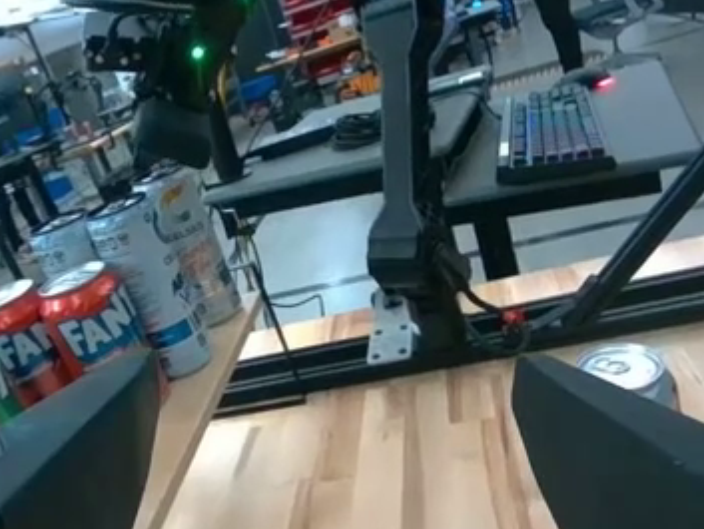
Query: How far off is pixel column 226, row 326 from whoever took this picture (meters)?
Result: around 0.594 meters
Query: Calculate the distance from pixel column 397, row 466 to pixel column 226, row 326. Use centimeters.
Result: around 20.1 centimeters
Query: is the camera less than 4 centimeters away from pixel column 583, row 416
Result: no
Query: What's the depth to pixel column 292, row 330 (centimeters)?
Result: around 88.4 centimeters
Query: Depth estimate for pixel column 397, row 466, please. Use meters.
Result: around 0.593 meters
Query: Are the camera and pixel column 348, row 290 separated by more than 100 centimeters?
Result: yes
